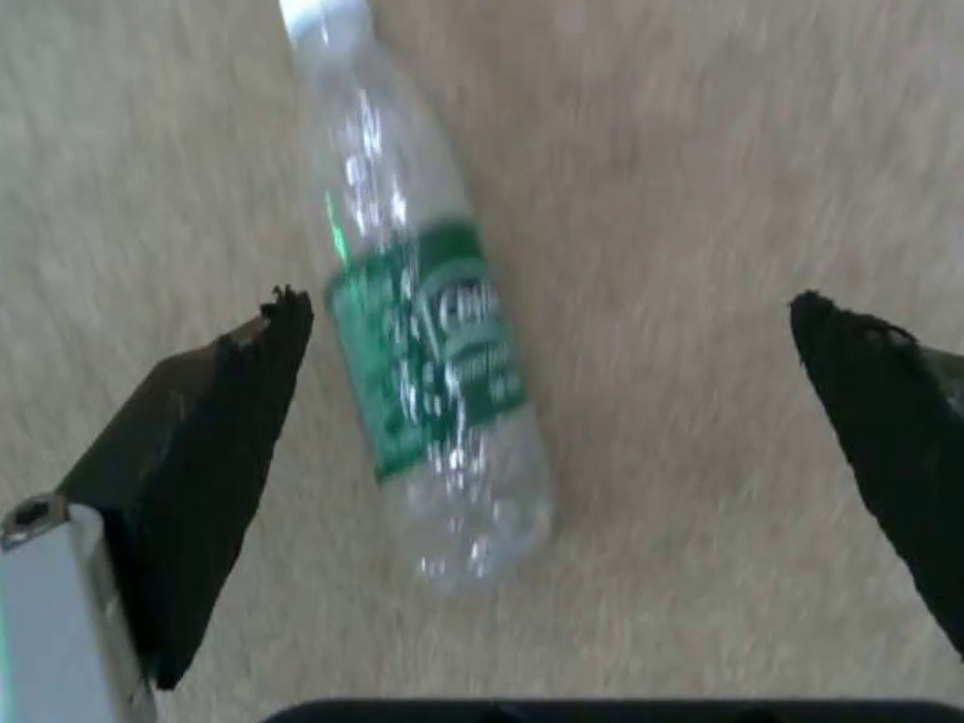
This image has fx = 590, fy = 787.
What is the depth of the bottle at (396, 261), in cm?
21.3
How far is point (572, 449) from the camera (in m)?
0.246
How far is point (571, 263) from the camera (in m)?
0.248
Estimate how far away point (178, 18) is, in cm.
25.2
